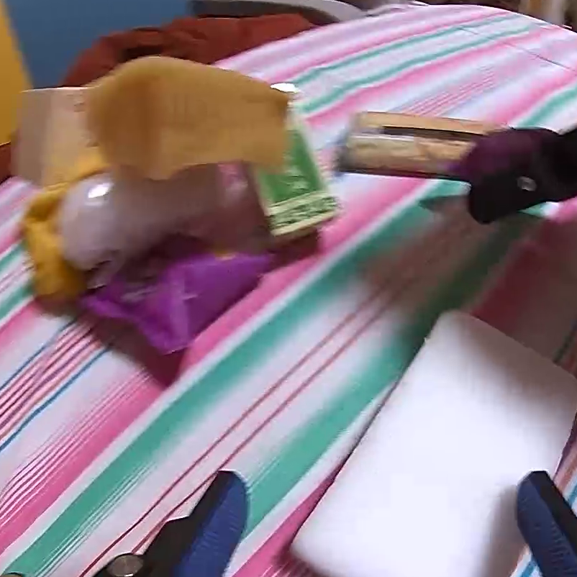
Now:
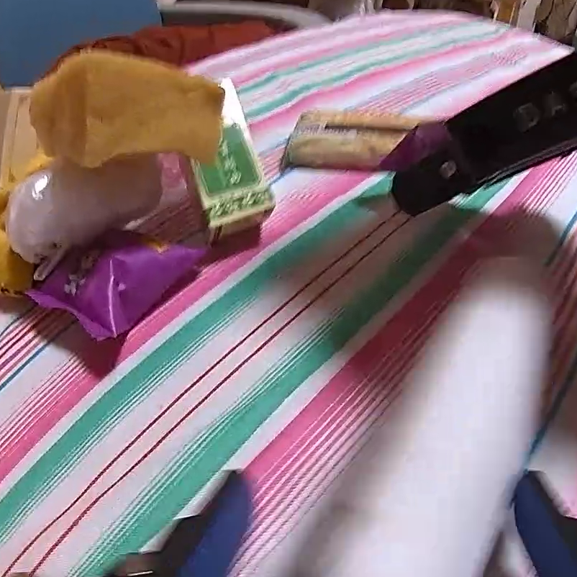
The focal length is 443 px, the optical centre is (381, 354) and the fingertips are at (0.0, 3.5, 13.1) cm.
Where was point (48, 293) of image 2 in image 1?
[105, 301]
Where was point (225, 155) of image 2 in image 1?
[289, 163]
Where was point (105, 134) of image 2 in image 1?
[171, 145]
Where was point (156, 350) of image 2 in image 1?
[224, 360]
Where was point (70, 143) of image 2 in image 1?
[130, 152]
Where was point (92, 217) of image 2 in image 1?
[152, 225]
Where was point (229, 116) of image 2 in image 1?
[292, 124]
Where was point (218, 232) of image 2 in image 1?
[280, 239]
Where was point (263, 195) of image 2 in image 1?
[329, 203]
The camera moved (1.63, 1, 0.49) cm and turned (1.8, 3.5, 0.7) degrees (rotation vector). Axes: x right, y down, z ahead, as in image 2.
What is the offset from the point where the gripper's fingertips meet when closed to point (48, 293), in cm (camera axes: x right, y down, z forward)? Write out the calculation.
Same point in image 1: (105, 301)
Lens distortion: too large to triangulate
Estimated depth ≈ 14.6 cm
Right of the camera ≈ -13.9 cm
Down from the camera ≈ -2.6 cm
From the fingertips = (right, down, depth) - fingertips = (-13.9, -2.6, 14.6) - (0.0, 3.5, 13.1) = (-13.9, -6.1, 1.5) cm
Would the fingertips close on that exact spot? no
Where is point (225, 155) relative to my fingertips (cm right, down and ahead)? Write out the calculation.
Same point in image 1: (289, 163)
Lens distortion: too large to triangulate
Estimated depth ≈ 17.5 cm
Right of the camera ≈ -7.0 cm
Down from the camera ≈ -8.9 cm
From the fingertips = (right, down, depth) - fingertips = (-7.0, -8.9, 17.5) - (0.0, 3.5, 13.1) = (-7.0, -12.4, 4.4) cm
Would the fingertips close on that exact spot? no
